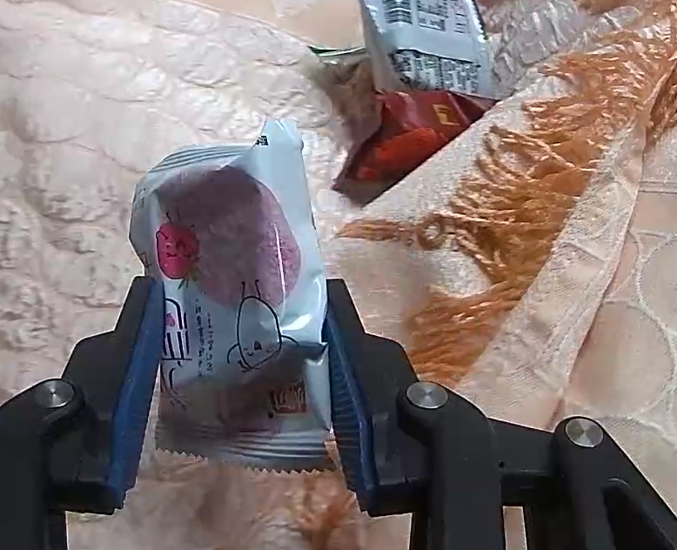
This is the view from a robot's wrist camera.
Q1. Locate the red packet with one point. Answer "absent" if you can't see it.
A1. 409,139

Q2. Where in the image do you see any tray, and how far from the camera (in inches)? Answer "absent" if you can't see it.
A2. absent

